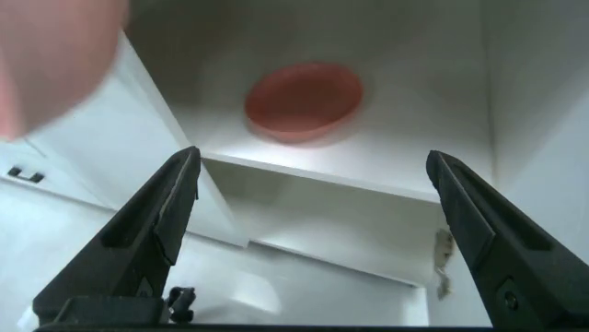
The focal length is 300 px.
Tell me the distance from the viewpoint to the red plate. No need to be exact.
44cm

Check whether the red plate measures more than 7cm from side to side. (yes/no)
yes

